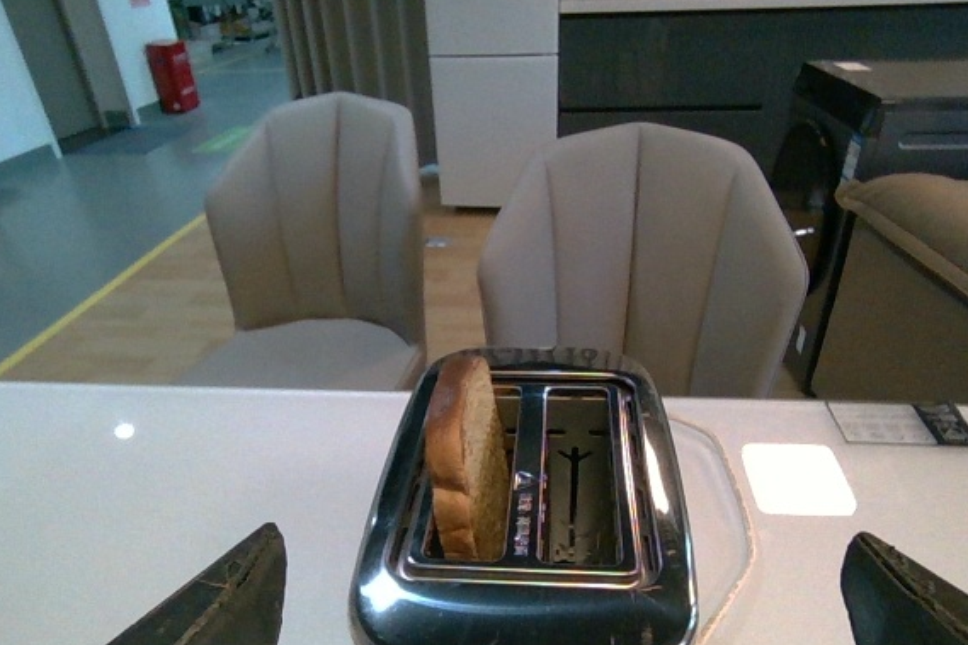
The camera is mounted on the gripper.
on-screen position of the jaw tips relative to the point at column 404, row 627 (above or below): above
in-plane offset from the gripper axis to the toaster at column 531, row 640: right 0.1 inches / down 5.7 inches
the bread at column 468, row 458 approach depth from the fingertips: 7.8 inches
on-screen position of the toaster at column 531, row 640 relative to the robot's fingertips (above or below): below
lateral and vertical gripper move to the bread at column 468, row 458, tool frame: left 1.1 inches / down 4.7 inches
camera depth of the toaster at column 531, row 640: 10.4 inches
